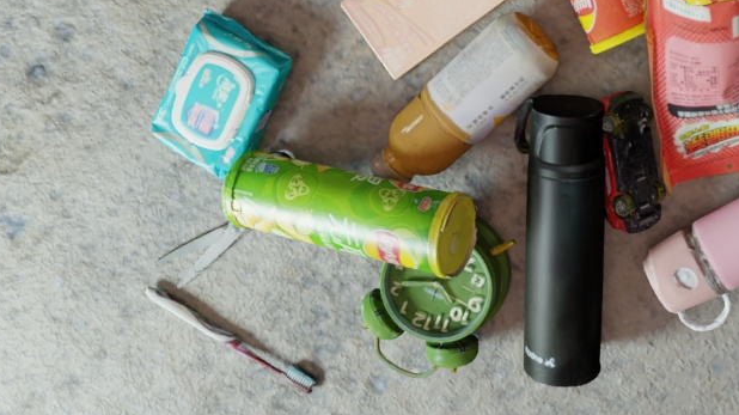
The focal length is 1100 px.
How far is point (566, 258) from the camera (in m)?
0.897
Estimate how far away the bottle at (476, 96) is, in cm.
94.1
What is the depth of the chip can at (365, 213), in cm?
93.2
